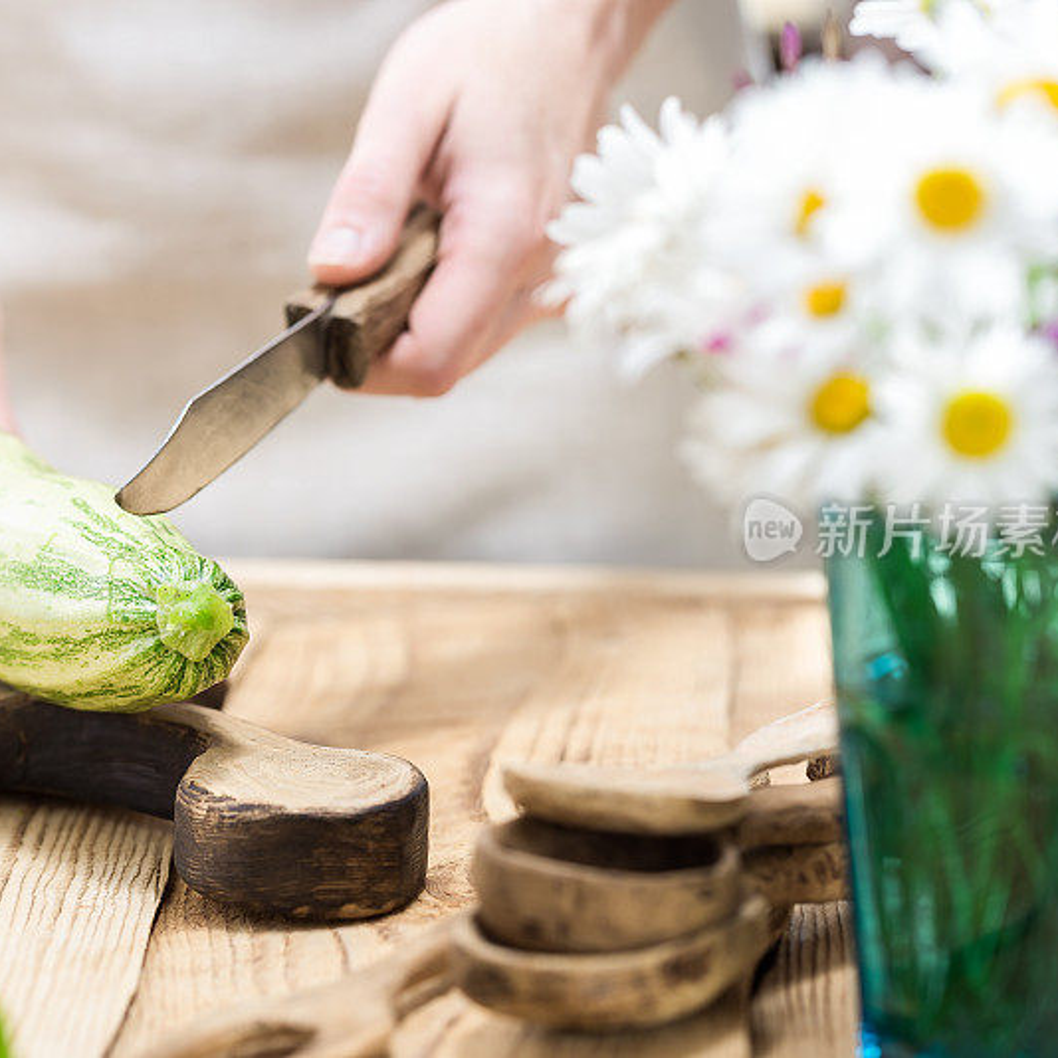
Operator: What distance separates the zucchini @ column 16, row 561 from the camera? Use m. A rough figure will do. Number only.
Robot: 0.83
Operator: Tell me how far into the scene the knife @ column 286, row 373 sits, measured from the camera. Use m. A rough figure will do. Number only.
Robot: 0.85
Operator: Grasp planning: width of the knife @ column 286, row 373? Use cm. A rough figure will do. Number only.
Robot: 2
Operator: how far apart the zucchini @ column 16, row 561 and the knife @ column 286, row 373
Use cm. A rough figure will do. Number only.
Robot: 11
